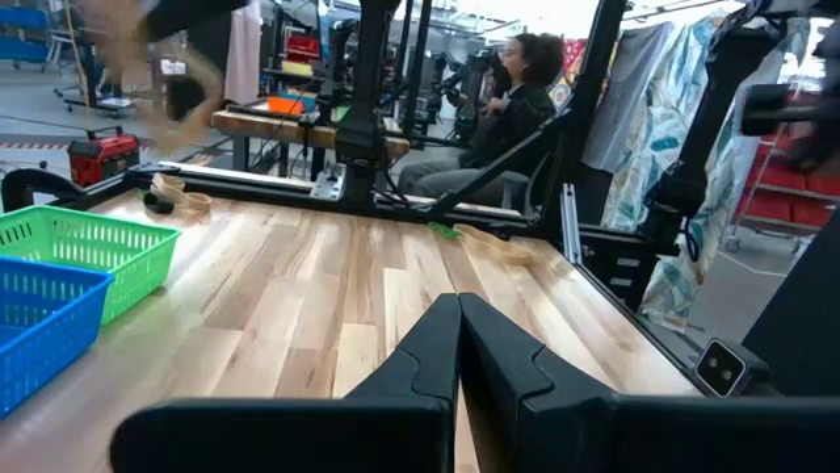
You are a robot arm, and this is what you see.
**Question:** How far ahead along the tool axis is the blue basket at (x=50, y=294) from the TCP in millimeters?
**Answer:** Around 199 mm.

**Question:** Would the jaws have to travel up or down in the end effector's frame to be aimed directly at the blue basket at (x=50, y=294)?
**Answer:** Down.

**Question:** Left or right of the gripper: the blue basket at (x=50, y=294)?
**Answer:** Left.

